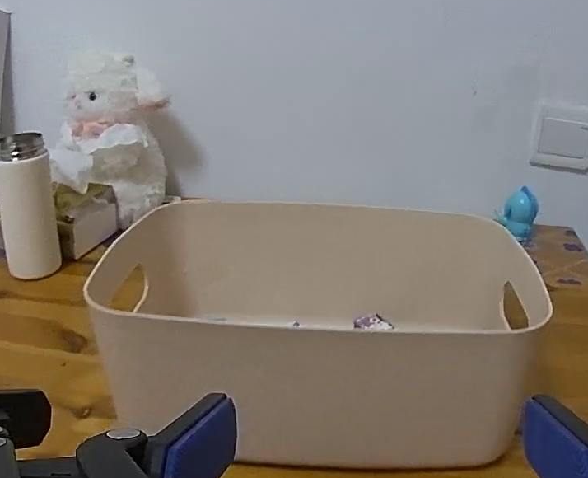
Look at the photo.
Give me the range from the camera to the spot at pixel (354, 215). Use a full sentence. The camera sees the spot at pixel (354, 215) at a depth of 20.6 inches.
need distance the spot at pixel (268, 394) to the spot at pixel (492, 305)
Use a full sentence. The distance from the spot at pixel (268, 394) to the spot at pixel (492, 305) is 9.0 inches.
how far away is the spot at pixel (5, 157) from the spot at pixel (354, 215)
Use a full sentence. The distance separating the spot at pixel (354, 215) and the spot at pixel (5, 157) is roughly 14.9 inches.
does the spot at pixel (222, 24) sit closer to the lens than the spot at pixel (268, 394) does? No
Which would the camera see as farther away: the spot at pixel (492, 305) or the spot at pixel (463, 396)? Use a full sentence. In this photo, of the spot at pixel (492, 305) and the spot at pixel (463, 396), the more distant one is the spot at pixel (492, 305).
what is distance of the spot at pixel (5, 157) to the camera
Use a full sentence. The camera sees the spot at pixel (5, 157) at a depth of 23.9 inches.
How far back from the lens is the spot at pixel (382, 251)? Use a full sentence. Relative to the camera, the spot at pixel (382, 251) sits at a depth of 20.8 inches.
